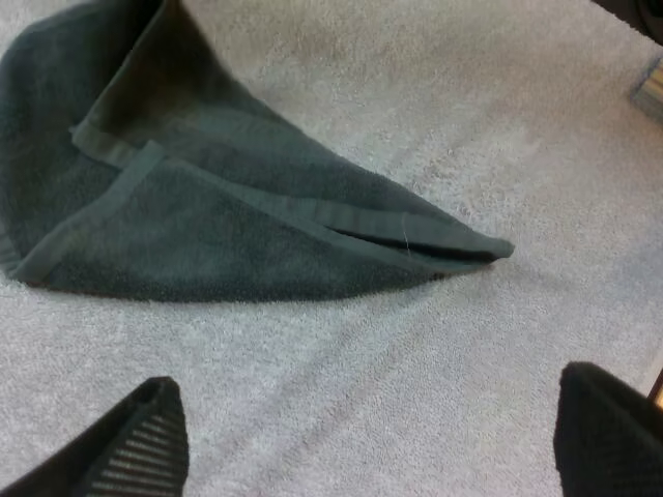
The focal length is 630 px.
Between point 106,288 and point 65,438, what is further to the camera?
point 106,288

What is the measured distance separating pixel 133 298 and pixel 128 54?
17.0 centimetres

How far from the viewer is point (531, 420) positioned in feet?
1.224

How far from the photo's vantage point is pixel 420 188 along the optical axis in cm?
44.1

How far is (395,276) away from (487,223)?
3.32 inches

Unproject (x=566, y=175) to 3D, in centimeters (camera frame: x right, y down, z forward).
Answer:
(16.4, -6.3, 47.2)

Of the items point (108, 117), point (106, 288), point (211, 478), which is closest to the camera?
point (211, 478)

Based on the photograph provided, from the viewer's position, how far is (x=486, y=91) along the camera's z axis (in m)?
0.501

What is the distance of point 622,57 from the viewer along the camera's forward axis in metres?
0.553

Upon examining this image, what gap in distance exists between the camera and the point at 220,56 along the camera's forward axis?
47.0cm

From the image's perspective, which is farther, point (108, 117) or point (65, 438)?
point (108, 117)

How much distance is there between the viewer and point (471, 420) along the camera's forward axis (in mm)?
365

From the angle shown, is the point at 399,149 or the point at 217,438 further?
the point at 399,149

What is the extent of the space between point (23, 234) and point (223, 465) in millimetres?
179

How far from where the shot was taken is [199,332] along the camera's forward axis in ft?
1.185

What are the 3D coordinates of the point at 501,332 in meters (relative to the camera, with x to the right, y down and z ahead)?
(0.098, 0.045, 0.397)

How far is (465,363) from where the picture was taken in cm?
38.2

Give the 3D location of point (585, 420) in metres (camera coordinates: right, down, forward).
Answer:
(0.034, 0.023, 0.090)

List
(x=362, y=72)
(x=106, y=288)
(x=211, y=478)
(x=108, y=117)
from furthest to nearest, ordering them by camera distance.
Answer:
(x=362, y=72)
(x=108, y=117)
(x=106, y=288)
(x=211, y=478)

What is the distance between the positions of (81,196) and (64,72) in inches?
3.30

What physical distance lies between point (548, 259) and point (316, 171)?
6.64 inches

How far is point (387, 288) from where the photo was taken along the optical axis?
15.60 inches
